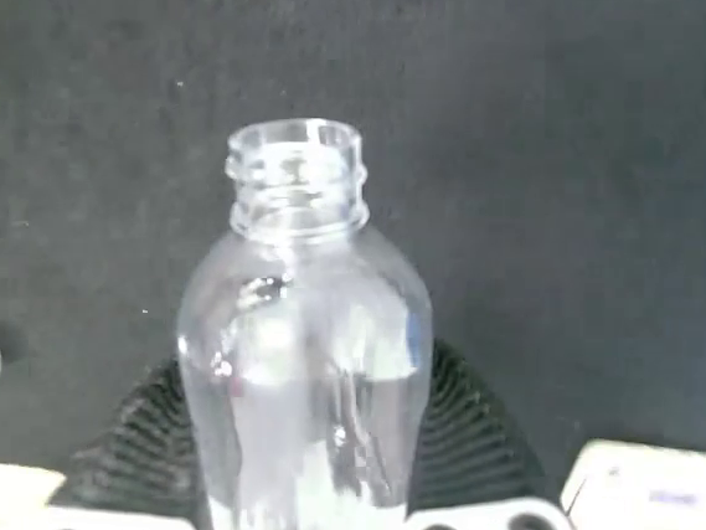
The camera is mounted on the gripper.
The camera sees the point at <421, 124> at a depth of 7.3 inches.
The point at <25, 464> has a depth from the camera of 9.0 inches.
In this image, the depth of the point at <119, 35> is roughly 6.7 inches.
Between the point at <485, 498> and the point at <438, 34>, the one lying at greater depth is the point at <438, 34>.
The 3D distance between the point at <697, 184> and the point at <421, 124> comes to 3.8 inches.
